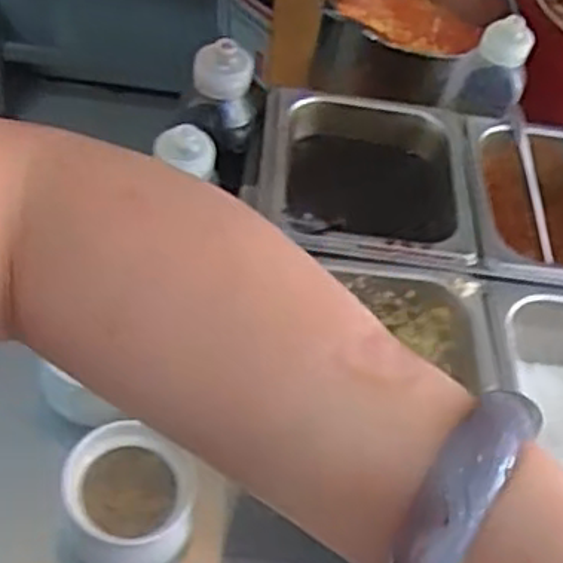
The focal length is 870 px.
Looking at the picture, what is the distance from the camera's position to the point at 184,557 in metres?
0.585

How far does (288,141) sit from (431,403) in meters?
0.542

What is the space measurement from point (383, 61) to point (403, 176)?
0.212 m

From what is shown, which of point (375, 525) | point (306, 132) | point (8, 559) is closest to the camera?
point (375, 525)

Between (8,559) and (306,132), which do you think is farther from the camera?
(306,132)

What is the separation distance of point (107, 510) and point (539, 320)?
338 mm

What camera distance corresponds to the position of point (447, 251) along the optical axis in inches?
25.78

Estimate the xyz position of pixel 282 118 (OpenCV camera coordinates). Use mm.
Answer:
(1, -141, 746)

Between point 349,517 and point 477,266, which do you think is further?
point 477,266

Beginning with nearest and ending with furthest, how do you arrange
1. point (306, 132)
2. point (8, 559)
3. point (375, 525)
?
1. point (375, 525)
2. point (8, 559)
3. point (306, 132)

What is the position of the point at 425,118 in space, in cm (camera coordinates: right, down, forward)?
(12.4, -14.2, 75.2)

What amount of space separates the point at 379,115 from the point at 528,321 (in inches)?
8.77

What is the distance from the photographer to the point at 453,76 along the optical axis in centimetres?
82.3

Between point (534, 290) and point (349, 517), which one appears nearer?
point (349, 517)

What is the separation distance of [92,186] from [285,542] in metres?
0.410

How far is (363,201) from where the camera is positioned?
813mm

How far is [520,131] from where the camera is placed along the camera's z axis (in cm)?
76.9

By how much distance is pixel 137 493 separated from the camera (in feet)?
1.965

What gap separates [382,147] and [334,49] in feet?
0.772

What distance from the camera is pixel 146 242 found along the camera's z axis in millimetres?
259

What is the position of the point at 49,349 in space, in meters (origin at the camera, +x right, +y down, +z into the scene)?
(-0.075, 0.022, 0.281)

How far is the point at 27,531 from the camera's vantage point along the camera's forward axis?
623mm

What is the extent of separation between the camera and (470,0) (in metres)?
0.913
